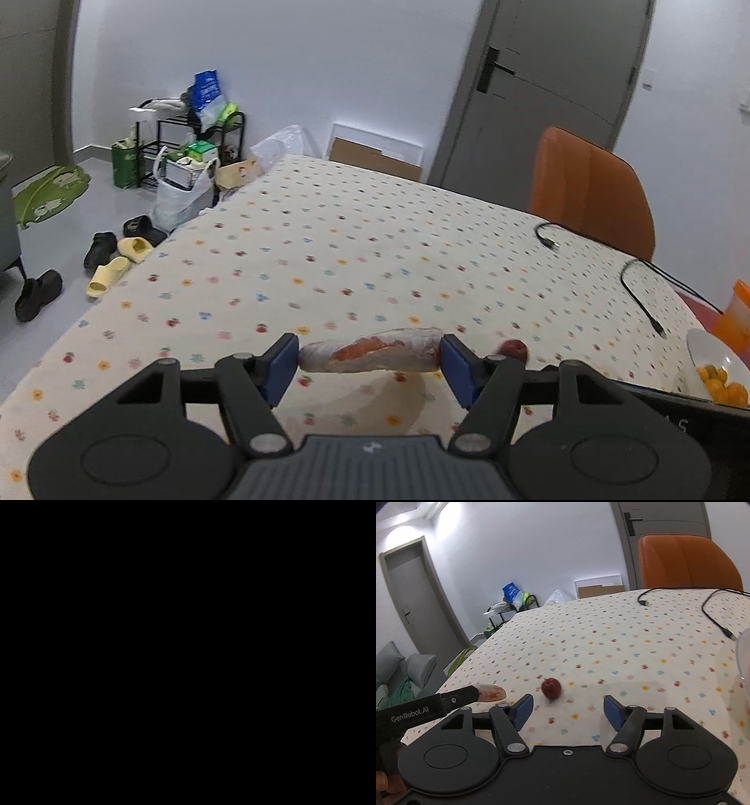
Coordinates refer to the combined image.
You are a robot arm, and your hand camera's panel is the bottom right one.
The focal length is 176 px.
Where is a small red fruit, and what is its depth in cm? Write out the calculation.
Pixel: (551, 688)
Edges: (545, 679), (558, 697)
Span in the image = sqrt((558 - 545)^2 + (697 - 679)^2) = 22 px
Actual span ≈ 2.6 cm
Depth = focal length * actual span / span in the image = 176 * 2.6 / 22 = 20.8 cm
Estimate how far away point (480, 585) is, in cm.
189.5
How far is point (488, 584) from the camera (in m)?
1.856
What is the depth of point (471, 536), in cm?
147.4
